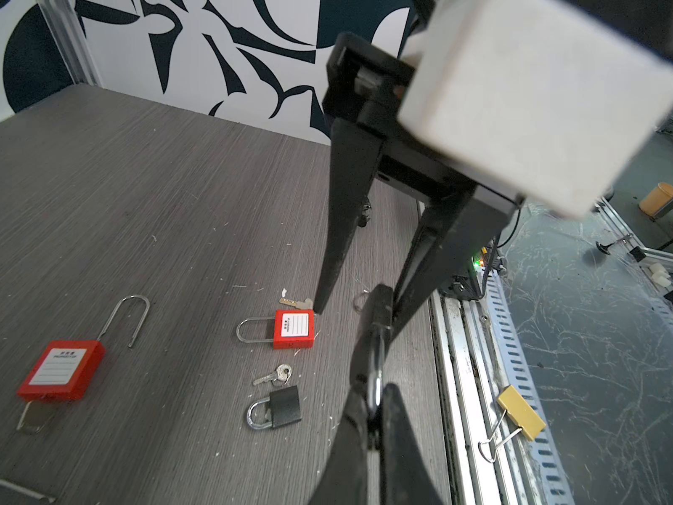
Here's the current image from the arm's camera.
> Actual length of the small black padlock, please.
0.054 m
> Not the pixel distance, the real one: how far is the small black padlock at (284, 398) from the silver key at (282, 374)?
0.029 m
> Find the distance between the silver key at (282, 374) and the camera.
0.315 m
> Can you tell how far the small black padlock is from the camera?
0.291 m
